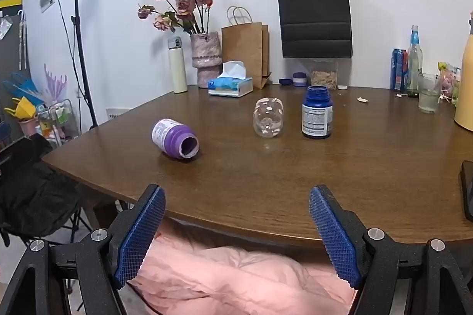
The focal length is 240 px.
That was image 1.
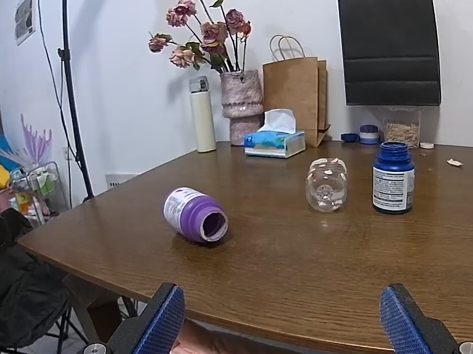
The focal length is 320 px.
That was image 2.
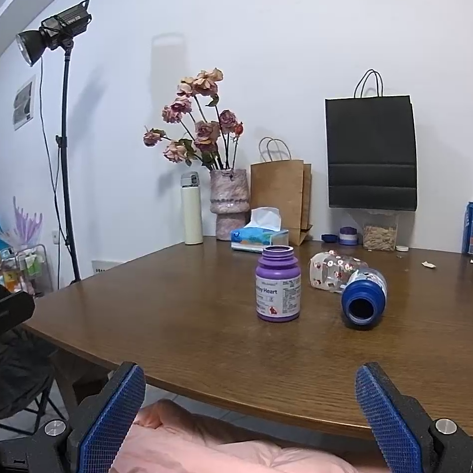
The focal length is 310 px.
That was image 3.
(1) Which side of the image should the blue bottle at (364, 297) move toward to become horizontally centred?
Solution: Left.
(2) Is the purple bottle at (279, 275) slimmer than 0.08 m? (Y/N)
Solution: Y.
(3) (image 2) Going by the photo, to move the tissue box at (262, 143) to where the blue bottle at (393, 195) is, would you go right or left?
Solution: Right.
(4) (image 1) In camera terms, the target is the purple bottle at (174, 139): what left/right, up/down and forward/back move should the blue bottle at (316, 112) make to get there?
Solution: 0.261 m left / 0.048 m down / 0.047 m back.
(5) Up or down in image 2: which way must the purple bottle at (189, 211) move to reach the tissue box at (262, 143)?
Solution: Up.
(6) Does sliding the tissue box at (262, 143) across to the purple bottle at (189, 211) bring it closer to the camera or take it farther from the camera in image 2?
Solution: Closer.
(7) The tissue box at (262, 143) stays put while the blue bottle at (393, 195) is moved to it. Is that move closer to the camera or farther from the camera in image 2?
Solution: Farther.
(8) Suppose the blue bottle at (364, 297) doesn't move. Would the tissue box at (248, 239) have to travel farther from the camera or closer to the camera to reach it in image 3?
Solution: Closer.
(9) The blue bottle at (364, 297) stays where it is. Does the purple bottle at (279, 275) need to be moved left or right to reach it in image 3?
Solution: Right.
